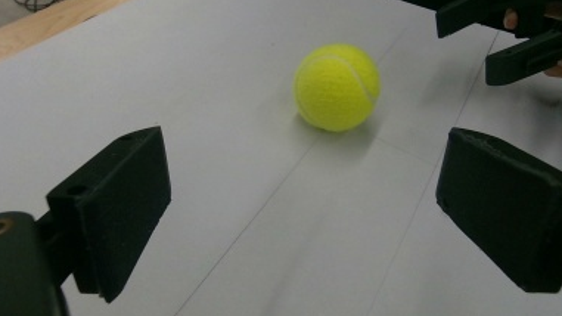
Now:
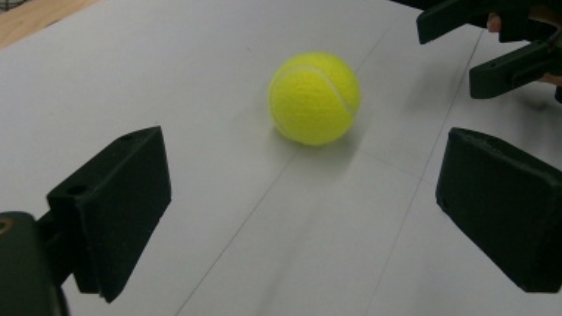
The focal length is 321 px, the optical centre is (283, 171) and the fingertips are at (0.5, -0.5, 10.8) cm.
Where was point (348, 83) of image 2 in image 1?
[370, 72]
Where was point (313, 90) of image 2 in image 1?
[337, 77]
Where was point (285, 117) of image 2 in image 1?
[309, 103]
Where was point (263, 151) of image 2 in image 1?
[285, 137]
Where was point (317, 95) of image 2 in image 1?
[341, 81]
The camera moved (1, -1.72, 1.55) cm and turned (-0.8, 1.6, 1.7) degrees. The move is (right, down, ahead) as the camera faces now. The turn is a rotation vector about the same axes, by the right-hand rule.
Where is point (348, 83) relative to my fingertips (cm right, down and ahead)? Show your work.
In image 1: (370, 72)
Lens distortion: small
Corrected for the turn = (370, 72) rotated by (0.8, -1.6, -1.7) degrees = (358, 65)
Shift in y = 65 − 83 = -18 px
Pixels from centre = 65 − 171 = -106 px
Depth = (focal length × move down − pixels from centre × move ahead) / shift = (321 × (-1.72) − (-106) × 1.55) / (-18) = (-552.12 − (-164.3)) / (-18) = -387.82 / (-18) = 21.5 cm
Right of the camera = (x − centre x) × depth / focal length = (348 − 283) × 21.5 / 321 = 4.4 cm
Down from the camera = (y − centre y) × depth / focal length = (83 − 171) × 21.5 / 321 = -5.9 cm
Offset = (right, down, depth) − fingertips = (4.4, -5.9, 21.5) − (0.5, -0.5, 10.8) = (3.9, -5.4, 10.7) cm
Between the fingers? no
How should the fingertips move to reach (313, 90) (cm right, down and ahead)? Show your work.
In image 1: (337, 77)
Lens distortion: small
Corrected for the turn = (337, 77) rotated by (0.8, -1.6, -1.7) degrees = (325, 71)
Shift in y = 71 − 90 = -19 px
Pixels from centre = 71 − 171 = -100 px
Depth = (focal length × move down − pixels from centre × move ahead) / shift = (321 × (-1.72) − (-100) × 1.55) / (-19) = (-552.12 − (-155)) / (-19) = -397.12 / (-19) = 20.9 cm
Right of the camera = (x − centre x) × depth / focal length = (313 − 283) × 20.9 / 321 = 2.0 cm
Down from the camera = (y − centre y) × depth / focal length = (90 − 171) × 20.9 / 321 = -5.3 cm
Offset = (right, down, depth) − fingertips = (2.0, -5.3, 20.9) − (0.5, -0.5, 10.8) = (1.5, -4.8, 10.1) cm
Between the fingers? no
